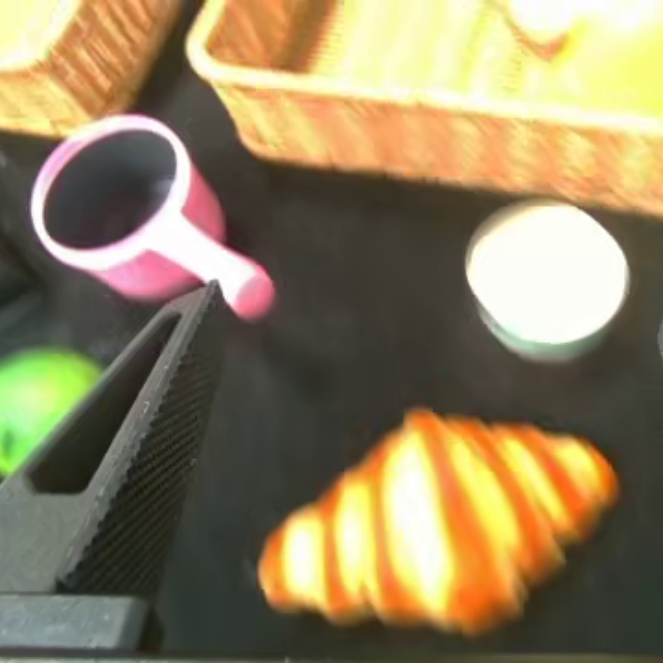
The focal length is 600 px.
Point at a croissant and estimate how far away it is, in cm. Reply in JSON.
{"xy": [437, 527], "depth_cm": 22.5}
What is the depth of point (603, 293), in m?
0.265
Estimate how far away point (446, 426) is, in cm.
25.8
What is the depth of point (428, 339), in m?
0.306
